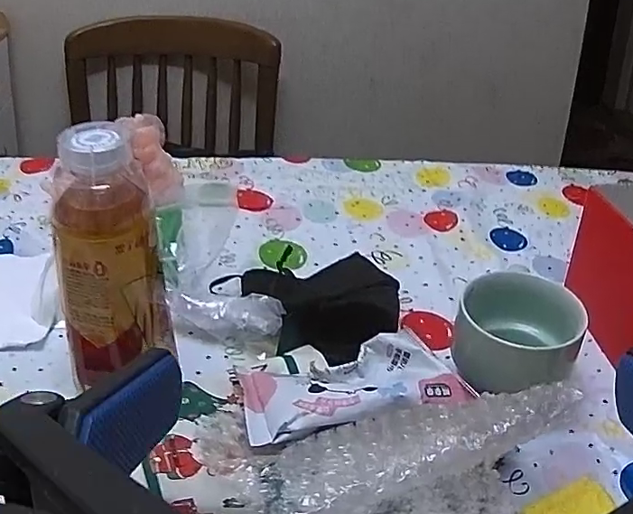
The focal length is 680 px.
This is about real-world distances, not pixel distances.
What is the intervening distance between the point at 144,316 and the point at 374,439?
0.16m

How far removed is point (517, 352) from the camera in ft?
1.30

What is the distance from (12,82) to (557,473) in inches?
51.33

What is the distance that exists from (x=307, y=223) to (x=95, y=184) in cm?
32.3

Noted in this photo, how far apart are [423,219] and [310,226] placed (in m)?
0.12

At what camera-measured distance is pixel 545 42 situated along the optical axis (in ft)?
4.68

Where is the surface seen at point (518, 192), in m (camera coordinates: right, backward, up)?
(0.227, -0.735, 0.071)

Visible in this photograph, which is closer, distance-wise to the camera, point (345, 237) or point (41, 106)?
point (345, 237)

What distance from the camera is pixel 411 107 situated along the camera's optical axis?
1469 mm

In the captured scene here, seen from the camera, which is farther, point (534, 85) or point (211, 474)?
point (534, 85)

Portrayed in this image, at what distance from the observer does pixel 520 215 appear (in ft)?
2.27

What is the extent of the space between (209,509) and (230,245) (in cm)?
31.6

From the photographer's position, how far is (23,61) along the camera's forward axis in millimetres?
1283

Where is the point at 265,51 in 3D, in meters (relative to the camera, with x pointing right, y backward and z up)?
(-0.103, -1.244, 0.388)

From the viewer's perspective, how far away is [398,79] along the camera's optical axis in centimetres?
142.9

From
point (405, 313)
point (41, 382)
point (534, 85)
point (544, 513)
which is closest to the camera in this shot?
point (544, 513)

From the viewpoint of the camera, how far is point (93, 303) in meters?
0.38

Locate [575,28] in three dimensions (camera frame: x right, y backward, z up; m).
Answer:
(0.593, -1.417, 0.524)

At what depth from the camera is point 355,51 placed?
1383mm

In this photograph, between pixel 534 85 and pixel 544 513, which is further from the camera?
pixel 534 85

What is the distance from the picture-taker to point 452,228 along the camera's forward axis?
2.178ft

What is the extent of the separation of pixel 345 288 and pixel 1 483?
39.7 cm

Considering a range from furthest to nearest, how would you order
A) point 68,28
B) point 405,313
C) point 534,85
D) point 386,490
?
1. point 534,85
2. point 68,28
3. point 405,313
4. point 386,490
